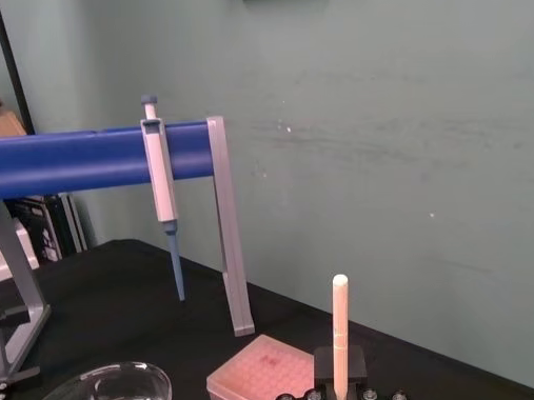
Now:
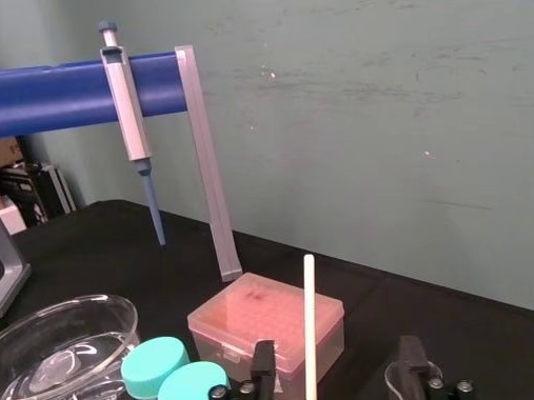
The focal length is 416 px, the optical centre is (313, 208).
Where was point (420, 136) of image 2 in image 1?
[426, 198]
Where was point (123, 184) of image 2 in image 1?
[134, 216]
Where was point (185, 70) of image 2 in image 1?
[215, 138]
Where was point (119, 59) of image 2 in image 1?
[157, 130]
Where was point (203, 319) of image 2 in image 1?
[221, 381]
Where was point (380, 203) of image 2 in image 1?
[385, 258]
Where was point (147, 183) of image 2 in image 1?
[173, 242]
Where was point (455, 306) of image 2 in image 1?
[455, 377]
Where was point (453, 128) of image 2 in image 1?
[458, 195]
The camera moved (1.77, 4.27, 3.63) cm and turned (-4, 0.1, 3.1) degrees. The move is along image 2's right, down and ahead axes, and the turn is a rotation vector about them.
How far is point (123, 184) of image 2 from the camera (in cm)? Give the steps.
Same point in image 1: (134, 216)
Lens distortion: small
Corrected for the turn = (134, 216) rotated by (4, -0.1, -3.1) degrees = (133, 197)
Parallax in y = 197 − 184 = 13 px
Pixels from centre = 197 − 208 = -11 px
Depth = (focal length × move down − pixels from centre × move ahead) / parallax = (416 × 4.27 − (-11) × 3.63) / 13 = (1776.32 − (-39.93)) / 13 = 1816.25 / 13 = 139.7 cm
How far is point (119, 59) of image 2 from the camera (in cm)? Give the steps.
Same point in image 1: (157, 130)
Lens distortion: small
Corrected for the turn = (157, 130) rotated by (4, -0.1, -3.1) degrees = (149, 108)
Parallax in y = 108 − 59 = 49 px
Pixels from centre = 108 − 208 = -100 px
Depth = (focal length × move down − pixels from centre × move ahead) / parallax = (416 × 4.27 − (-100) × 3.63) / 49 = (1776.32 − (-363)) / 49 = 2139.32 / 49 = 43.7 cm
